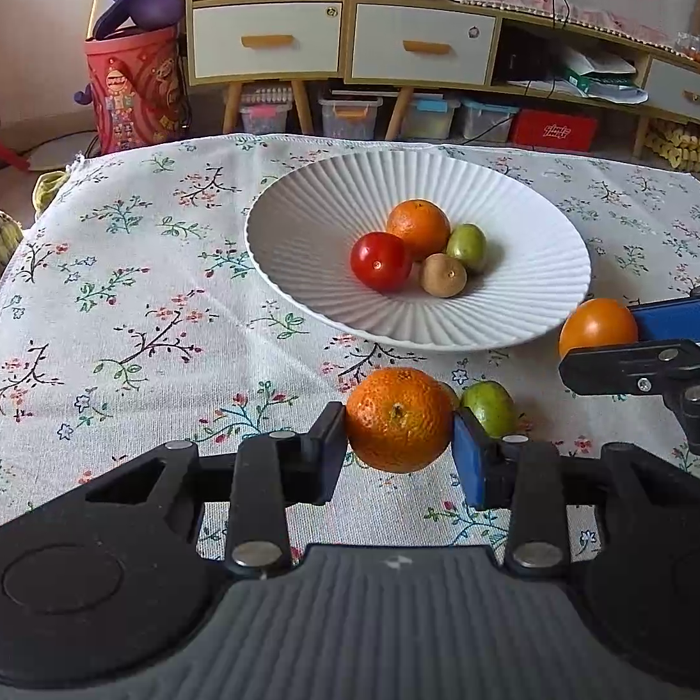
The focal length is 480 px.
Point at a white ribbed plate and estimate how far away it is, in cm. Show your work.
Location: (308, 219)
Endpoints: (248, 216), (589, 283)
Size in the image = √((589 - 248)² + (283 - 216)²) = 348 px
Physical size ≈ 20.4 cm
Distance from the camera = focal length · physical size / size in the image = 480 · 20.4 / 348 = 28.1 cm
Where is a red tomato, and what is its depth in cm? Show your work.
Location: (379, 259)
Endpoints: (351, 249), (409, 272)
Size in the image = √((409 - 351)² + (272 - 249)²) = 62 px
Physical size ≈ 3.6 cm
Distance from the camera = focal length · physical size / size in the image = 480 · 3.6 / 62 = 27.9 cm
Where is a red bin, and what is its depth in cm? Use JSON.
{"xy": [133, 68], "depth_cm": 93.3}
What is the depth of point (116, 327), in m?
0.241
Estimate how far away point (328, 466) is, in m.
0.110
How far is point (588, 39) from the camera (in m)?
1.229
